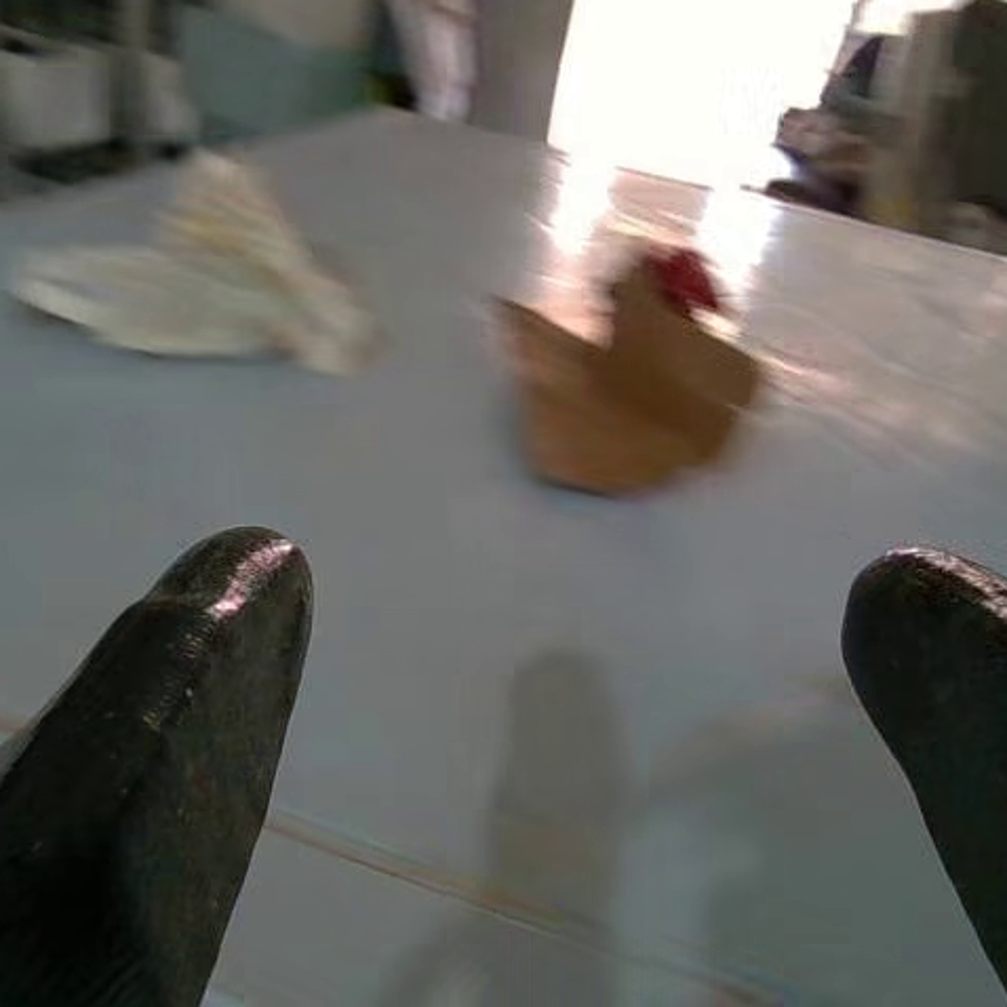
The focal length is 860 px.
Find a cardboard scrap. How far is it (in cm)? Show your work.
Position in the image: (633, 411)
Endpoints: (523, 411), (738, 348)
Size in pixels = sqrt((738 - 523)**2 + (411 - 348)**2) = 224 px
Physical size ~ 7.9 cm
Distance = focal length * physical size / size in pixels = 860 * 7.9 / 224 = 30.3 cm
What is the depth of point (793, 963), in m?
0.158
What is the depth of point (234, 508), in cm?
23.8
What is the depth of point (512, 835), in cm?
17.1
